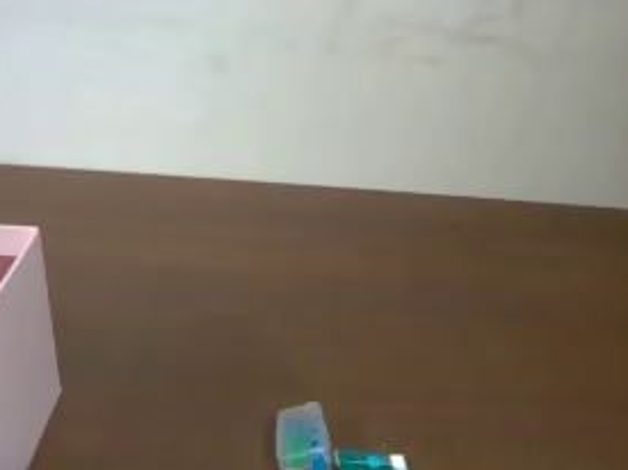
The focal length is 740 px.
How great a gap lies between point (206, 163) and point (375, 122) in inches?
5.73

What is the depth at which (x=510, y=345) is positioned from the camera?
0.44 meters

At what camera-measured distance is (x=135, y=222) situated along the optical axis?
0.56 meters

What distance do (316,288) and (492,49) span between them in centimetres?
24.9

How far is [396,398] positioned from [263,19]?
0.33 metres

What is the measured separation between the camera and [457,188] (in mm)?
637

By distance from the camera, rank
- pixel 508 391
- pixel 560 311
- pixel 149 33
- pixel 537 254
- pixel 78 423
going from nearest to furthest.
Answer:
pixel 78 423
pixel 508 391
pixel 560 311
pixel 537 254
pixel 149 33

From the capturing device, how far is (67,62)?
0.59m

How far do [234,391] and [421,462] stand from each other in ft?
0.34

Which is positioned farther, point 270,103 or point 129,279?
point 270,103

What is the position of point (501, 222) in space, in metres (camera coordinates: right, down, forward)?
(0.152, -0.010, 0.592)

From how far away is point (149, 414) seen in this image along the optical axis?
0.37 metres

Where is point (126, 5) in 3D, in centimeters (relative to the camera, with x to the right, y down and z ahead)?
(-14.1, -17.3, 57.5)

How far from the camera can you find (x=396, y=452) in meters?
0.35

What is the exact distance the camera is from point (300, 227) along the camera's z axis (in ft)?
1.85

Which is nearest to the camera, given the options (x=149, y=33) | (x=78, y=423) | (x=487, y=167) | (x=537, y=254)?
(x=78, y=423)

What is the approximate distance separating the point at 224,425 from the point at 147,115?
32.8 centimetres

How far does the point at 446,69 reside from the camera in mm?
592

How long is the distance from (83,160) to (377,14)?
270mm

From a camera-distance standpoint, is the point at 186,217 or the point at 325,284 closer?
the point at 325,284

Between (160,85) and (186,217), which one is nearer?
(186,217)

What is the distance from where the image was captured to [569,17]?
0.57 m

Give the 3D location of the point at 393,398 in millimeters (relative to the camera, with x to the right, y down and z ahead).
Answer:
(43, 86, 387)
